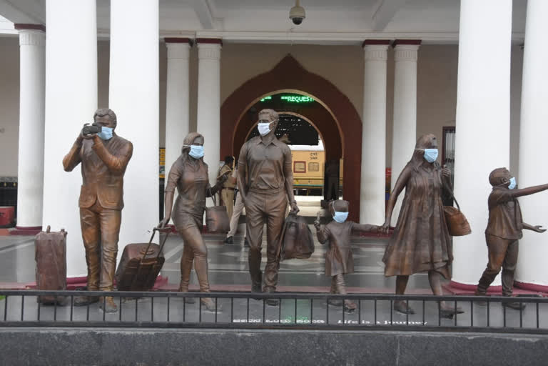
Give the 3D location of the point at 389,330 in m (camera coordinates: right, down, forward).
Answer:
(1.05, 1.34, 5.18)

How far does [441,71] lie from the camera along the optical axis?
1605cm

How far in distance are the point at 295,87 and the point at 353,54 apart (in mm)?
1903

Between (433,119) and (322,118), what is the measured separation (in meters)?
5.38

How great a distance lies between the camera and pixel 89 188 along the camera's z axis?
6078 mm

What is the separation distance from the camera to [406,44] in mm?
13227

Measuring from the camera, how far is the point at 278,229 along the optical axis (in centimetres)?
643

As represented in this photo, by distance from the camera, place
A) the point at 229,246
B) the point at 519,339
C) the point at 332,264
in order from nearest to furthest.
the point at 519,339, the point at 332,264, the point at 229,246

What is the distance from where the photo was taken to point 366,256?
35.0ft

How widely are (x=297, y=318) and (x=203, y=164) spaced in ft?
6.66

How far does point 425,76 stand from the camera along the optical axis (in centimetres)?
1609

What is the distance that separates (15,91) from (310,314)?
43.5 ft

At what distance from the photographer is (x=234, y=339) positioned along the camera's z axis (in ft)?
16.9

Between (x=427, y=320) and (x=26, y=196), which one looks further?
(x=26, y=196)

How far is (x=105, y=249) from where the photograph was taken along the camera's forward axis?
611 centimetres

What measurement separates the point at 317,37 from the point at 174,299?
8382 millimetres

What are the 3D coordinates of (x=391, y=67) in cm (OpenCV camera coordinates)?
(330, -324, 1598)

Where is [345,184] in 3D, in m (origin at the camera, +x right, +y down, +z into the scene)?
(1.97, 0.05, 15.65)

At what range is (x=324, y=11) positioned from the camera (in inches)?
516

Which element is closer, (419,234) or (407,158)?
(419,234)

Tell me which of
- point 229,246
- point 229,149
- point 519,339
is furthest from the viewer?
point 229,149

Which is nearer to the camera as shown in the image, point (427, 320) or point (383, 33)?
point (427, 320)

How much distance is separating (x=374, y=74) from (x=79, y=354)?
10095 millimetres
